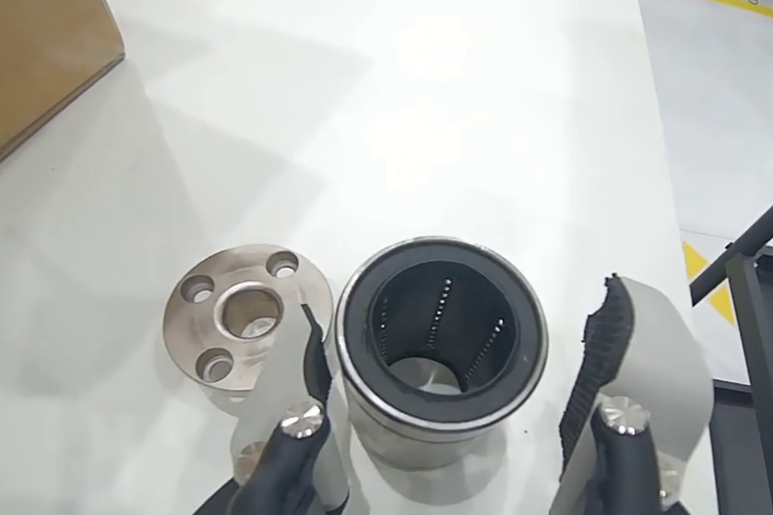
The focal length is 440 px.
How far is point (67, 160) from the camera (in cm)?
20.4
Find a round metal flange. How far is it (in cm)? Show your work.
Pixel: (224, 310)
Edge pixels: (174, 362), (312, 263)
Size in the image = √((312 − 174)² + (362 − 263)²) = 170 px
Physical size ≈ 5.6 cm
Depth = focal length × physical size / size in the image = 440 × 5.6 / 170 = 14.5 cm
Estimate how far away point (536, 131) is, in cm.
24.2
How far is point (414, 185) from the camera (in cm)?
21.6
